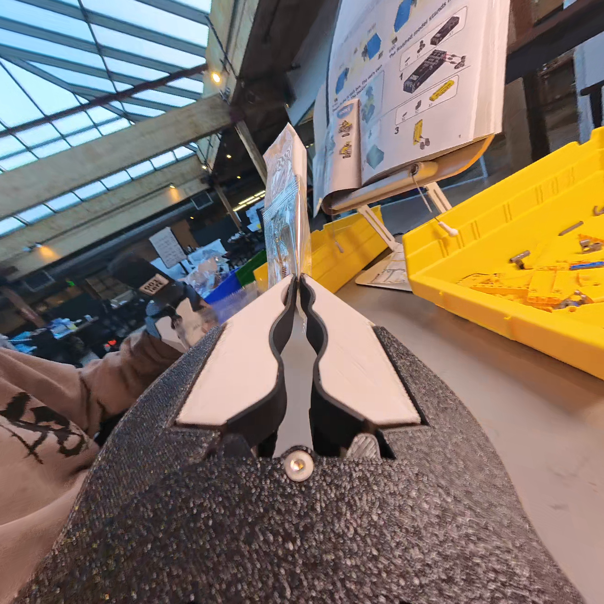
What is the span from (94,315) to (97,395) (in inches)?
197.34

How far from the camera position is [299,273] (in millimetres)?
141

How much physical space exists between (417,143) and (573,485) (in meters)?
0.307

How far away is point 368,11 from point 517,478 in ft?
1.801

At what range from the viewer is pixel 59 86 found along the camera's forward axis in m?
4.803

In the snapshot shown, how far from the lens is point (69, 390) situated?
0.451 metres

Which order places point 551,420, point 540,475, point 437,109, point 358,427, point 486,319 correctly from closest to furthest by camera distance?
point 358,427 → point 540,475 → point 551,420 → point 486,319 → point 437,109

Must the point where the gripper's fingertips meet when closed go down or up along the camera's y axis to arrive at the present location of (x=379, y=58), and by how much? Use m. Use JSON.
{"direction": "up", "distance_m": 0.315}

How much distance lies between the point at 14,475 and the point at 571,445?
50.6 cm

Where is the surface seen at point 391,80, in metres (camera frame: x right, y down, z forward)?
(0.107, -0.265, 0.303)

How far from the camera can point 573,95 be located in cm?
311.3

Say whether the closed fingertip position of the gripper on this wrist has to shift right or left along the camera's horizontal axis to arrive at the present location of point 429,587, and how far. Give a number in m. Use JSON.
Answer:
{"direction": "right", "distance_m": 0.019}

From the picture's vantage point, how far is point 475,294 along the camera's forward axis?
231 mm

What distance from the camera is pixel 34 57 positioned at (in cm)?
443.7

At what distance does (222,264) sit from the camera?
2.907ft

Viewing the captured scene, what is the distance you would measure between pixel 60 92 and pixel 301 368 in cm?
761.6

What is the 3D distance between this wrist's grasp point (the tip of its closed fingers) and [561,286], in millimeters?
260

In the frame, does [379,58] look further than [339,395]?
Yes

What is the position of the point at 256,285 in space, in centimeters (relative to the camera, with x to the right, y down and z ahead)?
(-7.5, -2.6, 41.3)

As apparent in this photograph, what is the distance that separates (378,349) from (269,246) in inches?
4.56

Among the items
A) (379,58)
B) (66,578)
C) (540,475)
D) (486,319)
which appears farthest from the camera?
(379,58)

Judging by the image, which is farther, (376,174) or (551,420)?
(376,174)

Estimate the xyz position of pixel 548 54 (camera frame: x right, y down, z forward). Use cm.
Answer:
(104.3, -104.6, 107.2)

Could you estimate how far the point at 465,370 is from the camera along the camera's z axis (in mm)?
230

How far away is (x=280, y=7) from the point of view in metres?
3.735

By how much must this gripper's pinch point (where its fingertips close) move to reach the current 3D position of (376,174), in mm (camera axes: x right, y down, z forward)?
(98, -156, 184)

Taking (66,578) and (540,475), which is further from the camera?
(540,475)
